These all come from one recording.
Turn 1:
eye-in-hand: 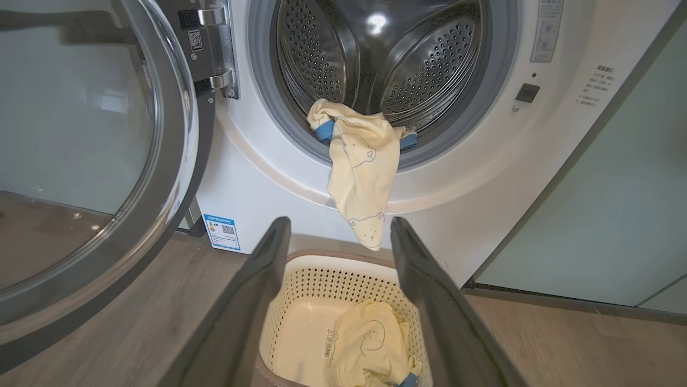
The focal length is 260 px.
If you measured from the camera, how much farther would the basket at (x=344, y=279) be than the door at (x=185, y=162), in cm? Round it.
30
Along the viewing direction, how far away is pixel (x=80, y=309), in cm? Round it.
19
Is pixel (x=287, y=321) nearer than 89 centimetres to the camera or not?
yes
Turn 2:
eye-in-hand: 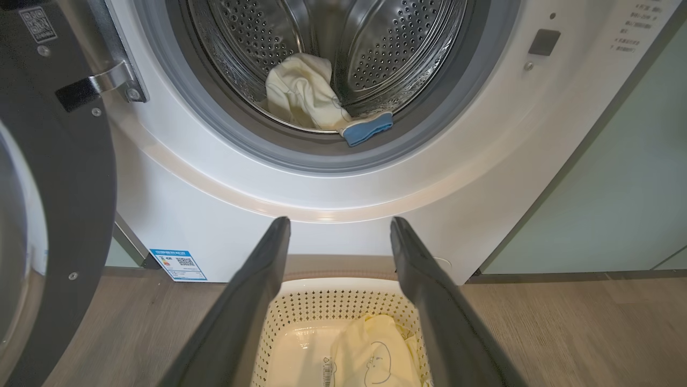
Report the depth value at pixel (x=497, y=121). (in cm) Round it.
29
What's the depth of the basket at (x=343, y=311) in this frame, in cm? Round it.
49
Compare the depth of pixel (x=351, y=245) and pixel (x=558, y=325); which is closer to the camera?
pixel (x=351, y=245)
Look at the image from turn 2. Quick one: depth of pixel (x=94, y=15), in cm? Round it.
21
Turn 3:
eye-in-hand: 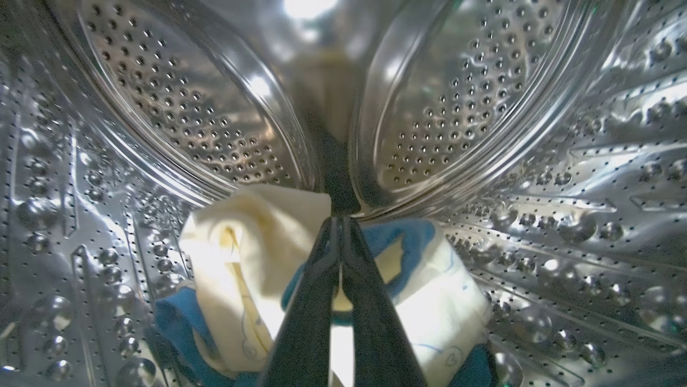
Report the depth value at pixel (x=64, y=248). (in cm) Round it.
17
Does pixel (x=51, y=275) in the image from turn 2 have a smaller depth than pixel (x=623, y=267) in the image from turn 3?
no
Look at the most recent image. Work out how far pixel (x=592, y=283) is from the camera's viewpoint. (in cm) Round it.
15
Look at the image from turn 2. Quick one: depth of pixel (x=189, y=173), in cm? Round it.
33
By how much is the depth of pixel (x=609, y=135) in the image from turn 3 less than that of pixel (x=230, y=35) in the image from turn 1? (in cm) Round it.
17
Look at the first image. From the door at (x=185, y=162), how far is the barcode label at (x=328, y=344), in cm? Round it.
45
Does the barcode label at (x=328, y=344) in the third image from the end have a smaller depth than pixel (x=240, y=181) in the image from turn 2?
no
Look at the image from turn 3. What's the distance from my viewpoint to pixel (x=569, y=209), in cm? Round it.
18
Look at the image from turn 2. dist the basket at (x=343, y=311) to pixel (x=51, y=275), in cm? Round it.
41
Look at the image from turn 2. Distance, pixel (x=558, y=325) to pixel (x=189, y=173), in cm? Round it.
75
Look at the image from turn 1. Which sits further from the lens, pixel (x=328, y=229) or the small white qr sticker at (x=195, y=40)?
pixel (x=328, y=229)
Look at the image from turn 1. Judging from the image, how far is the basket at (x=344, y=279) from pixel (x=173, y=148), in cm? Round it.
41
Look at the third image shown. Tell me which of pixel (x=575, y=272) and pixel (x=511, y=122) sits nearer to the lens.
pixel (x=575, y=272)
